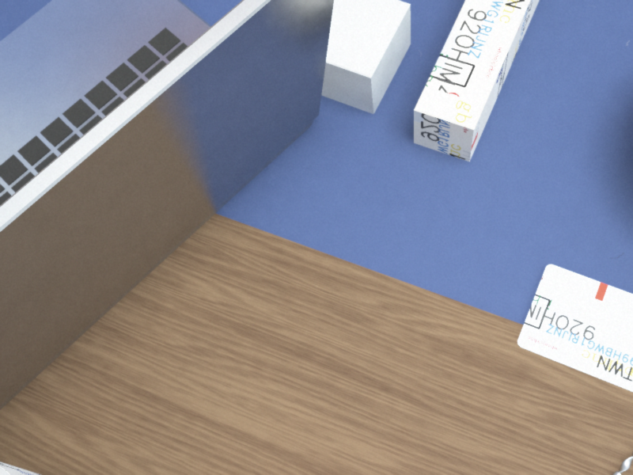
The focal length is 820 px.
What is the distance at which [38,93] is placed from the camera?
55.5 cm

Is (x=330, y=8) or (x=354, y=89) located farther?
(x=354, y=89)

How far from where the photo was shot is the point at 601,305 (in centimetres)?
46.8

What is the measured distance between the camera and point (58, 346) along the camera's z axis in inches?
18.71

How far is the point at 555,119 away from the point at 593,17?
0.08m

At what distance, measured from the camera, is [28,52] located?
1.868ft

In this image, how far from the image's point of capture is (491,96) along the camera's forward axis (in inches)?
19.70

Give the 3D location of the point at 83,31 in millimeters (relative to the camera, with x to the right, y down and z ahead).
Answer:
(-162, -143, 572)

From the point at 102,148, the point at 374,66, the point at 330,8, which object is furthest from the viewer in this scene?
the point at 374,66

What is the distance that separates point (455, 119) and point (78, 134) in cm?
24.4

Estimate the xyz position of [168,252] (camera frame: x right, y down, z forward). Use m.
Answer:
(-0.091, 0.009, 0.504)

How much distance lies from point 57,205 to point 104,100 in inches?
9.21

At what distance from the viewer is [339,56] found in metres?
0.51

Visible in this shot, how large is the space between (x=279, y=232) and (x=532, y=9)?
0.22 meters

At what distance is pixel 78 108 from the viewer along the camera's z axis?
54.5cm

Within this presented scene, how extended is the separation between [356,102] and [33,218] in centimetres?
26.3

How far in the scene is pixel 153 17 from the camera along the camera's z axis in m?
0.57

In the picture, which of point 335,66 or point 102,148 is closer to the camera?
point 102,148

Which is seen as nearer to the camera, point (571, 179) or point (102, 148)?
point (102, 148)

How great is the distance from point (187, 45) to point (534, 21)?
23.4 cm

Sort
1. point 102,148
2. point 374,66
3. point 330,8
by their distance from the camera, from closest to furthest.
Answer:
point 102,148, point 330,8, point 374,66

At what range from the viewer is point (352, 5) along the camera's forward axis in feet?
1.70

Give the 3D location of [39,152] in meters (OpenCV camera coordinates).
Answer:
(-0.181, -0.055, 0.535)
